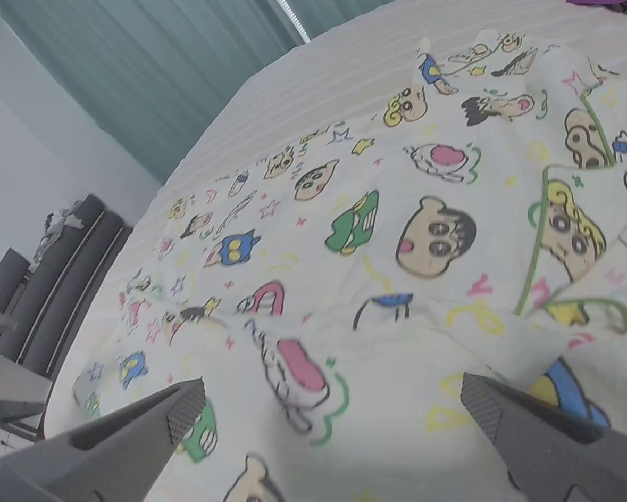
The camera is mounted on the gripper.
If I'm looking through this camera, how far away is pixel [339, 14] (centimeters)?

113.1 centimeters.

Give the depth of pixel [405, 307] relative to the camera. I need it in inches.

4.5 inches.

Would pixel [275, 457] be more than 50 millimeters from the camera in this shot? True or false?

True.

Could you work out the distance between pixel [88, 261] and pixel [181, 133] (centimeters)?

111.2 centimeters.

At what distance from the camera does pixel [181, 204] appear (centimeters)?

41.1 centimeters.

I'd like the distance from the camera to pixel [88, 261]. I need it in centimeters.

151.3 centimeters.

